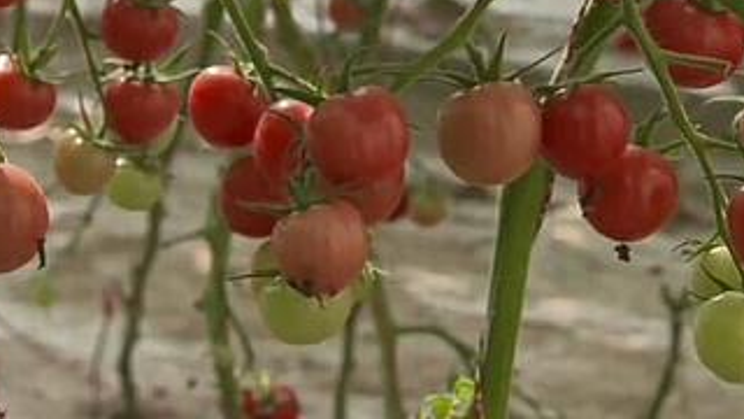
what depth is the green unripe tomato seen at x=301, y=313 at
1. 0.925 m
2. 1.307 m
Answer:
1. 0.925 m
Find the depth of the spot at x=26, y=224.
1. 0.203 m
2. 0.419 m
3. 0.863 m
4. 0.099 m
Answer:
3. 0.863 m
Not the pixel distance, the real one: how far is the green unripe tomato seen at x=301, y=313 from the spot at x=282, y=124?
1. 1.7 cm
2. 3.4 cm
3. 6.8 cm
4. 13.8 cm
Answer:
3. 6.8 cm
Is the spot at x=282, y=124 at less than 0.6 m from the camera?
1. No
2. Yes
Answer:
1. No
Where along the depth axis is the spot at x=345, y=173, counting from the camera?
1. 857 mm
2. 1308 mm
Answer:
1. 857 mm
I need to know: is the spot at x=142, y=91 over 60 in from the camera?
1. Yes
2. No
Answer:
2. No
